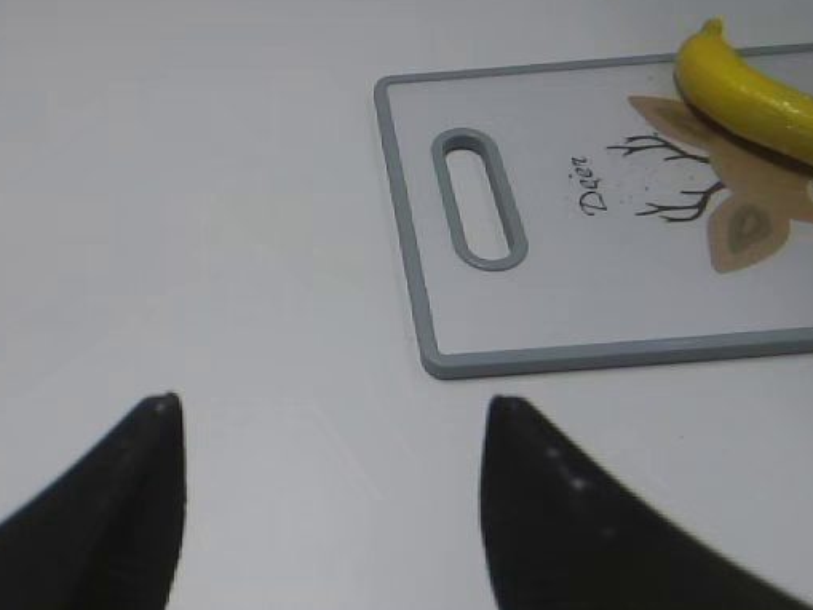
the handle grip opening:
4.1 cm
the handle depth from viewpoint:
48.0 cm
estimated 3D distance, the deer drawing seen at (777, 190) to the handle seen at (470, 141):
17.1 cm
